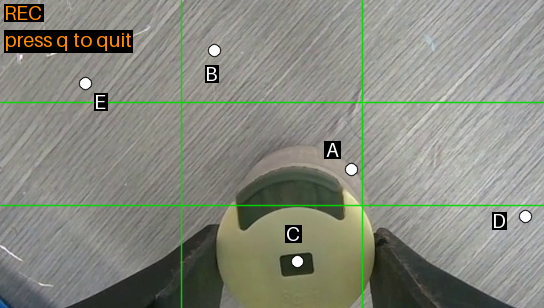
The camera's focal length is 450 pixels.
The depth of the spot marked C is 0.127 meters.
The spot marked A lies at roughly 0.230 meters from the camera.
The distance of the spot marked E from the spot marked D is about 0.242 meters.
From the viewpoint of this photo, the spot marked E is 0.245 meters away.
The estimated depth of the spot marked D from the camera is 0.223 meters.
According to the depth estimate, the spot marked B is 0.238 meters from the camera.
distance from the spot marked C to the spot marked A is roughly 0.111 meters
